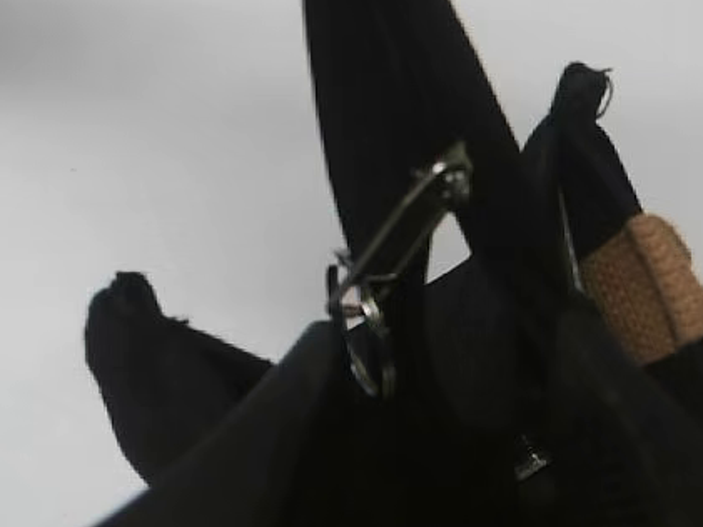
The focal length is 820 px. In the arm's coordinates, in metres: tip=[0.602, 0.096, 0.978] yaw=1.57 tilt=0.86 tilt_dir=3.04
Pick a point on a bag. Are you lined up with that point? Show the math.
Bag: at (588, 504)
Going straight down, the gripper lands at: (386, 514)
Offset right in the picture ≈ 0.014 m
Offset up in the picture ≈ -0.017 m
Picture right, in the arm's axes = (cos(yaw), sin(yaw)) = (cos(1.57), sin(1.57)) = (0.001, 1.000)
Picture up, in the arm's axes = (-sin(yaw), cos(yaw)) = (-1.000, 0.001)
Move = offset right × picture right + offset up × picture up = 0.014 × (0.001, 1.000) + (-0.017) × (-1.000, 0.001) = (0.017, 0.014) m
New position = tip + move = (0.602, 0.096) + (0.017, 0.014) = (0.619, 0.110) m
Distance to move = √(0.017² + 0.014²) = 0.022 m
Lined up (within 0.02 m)? 0.022 ≥ 0.02, so no
